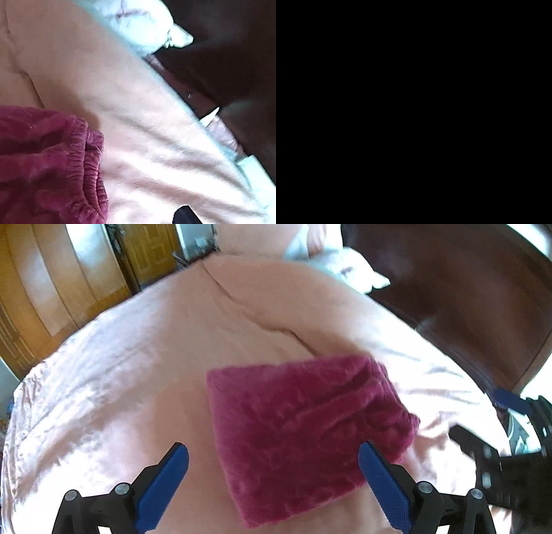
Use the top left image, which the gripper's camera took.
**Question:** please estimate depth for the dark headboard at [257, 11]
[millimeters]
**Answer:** Roughly 465 mm from the viewpoint.

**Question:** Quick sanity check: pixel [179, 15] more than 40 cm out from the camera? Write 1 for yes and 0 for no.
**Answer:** 1

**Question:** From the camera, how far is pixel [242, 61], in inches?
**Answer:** That's 21.4 in.

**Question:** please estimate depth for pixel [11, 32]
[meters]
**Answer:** Roughly 0.683 m.

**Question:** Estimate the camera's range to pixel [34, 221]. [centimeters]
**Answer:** Roughly 22.3 cm.

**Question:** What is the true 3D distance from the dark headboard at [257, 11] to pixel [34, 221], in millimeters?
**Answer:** Looks like 537 mm.

